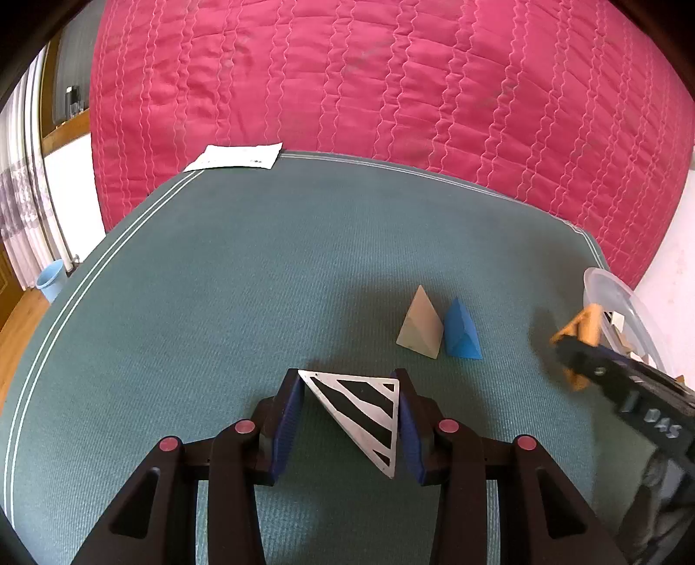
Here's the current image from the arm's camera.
From the lens, the green mat at pixel (239, 270) is about 19.1 cm away.
Seen from the camera, of the black-and-white striped triangular block at pixel (366, 413) and the white paper at pixel (237, 157) the further one is the white paper.
Looking through the camera, the beige wedge at pixel (421, 326) is about 15.2 cm away.
Seen from the camera, the blue wedge at pixel (461, 330) lies at a depth of 15.6 cm.
Pixel (188, 274) and the green mat at pixel (239, 270) are 4.3 cm apart.
The beige wedge at pixel (421, 326) lies at a distance from the black-and-white striped triangular block at pixel (366, 413) of about 7.1 cm.
The pink quilt at pixel (390, 87) appears at a camera distance of 32.8 cm.
